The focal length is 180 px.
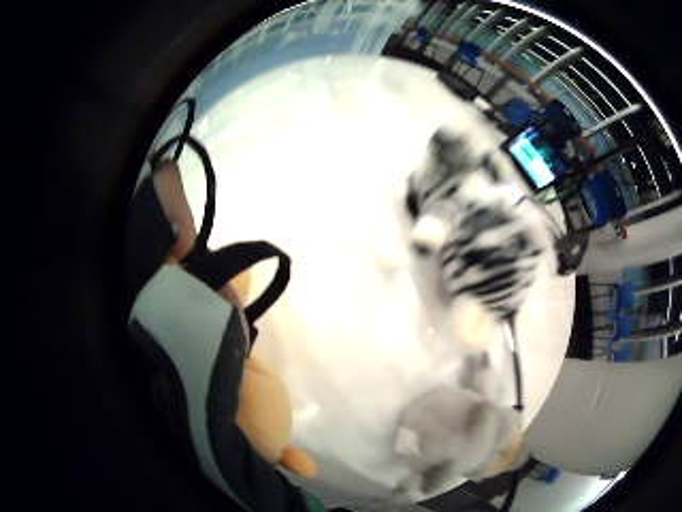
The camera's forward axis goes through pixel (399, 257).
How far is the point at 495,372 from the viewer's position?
0.506 ft
